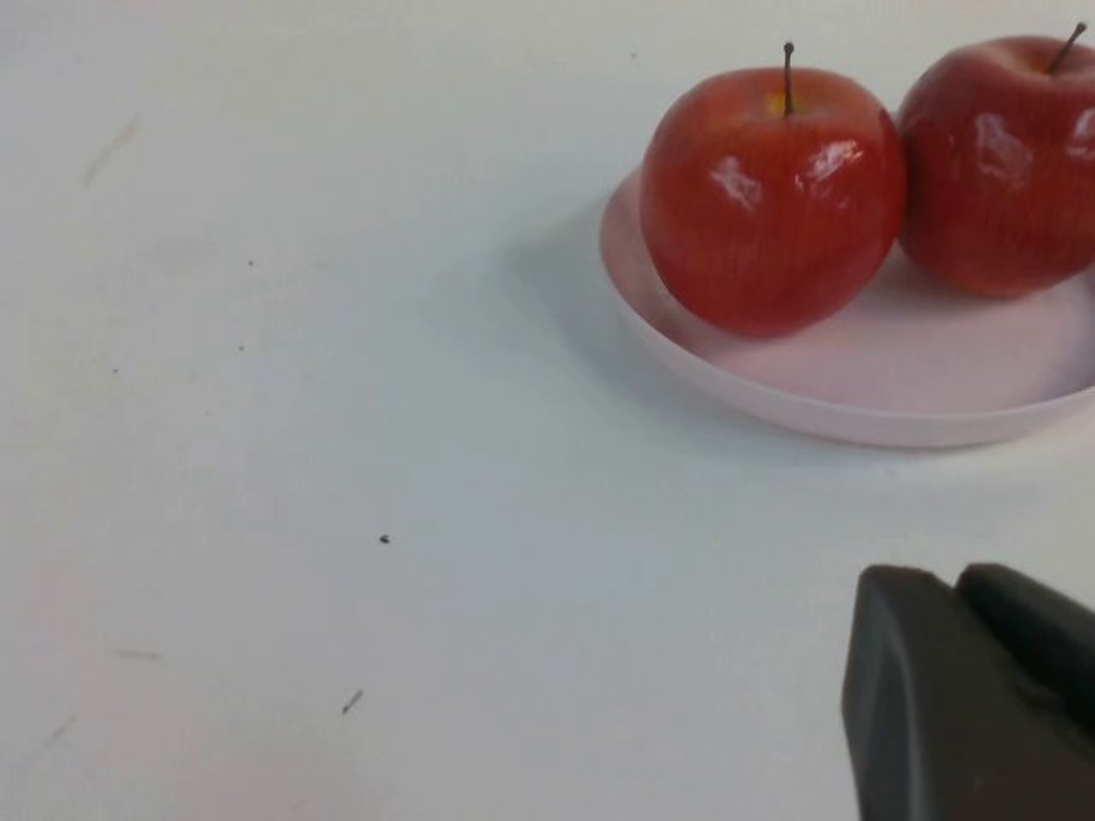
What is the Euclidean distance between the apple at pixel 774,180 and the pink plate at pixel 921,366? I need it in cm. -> 8.3 centimetres
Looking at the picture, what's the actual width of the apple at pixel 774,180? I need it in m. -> 0.079 metres
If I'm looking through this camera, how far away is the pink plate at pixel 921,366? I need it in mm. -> 327 millimetres
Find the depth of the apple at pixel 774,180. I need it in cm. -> 28.8 centimetres
